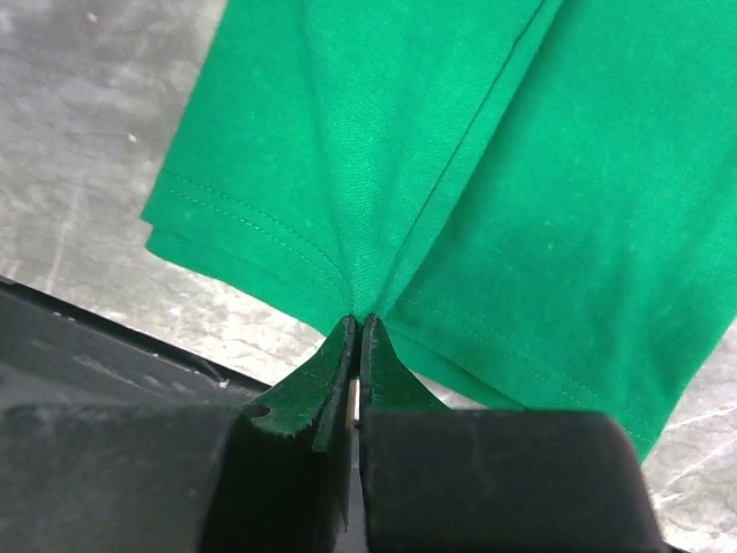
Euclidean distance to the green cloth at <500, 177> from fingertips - 7.6 centimeters
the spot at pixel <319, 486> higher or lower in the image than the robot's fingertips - lower
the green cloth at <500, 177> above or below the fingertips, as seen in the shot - above
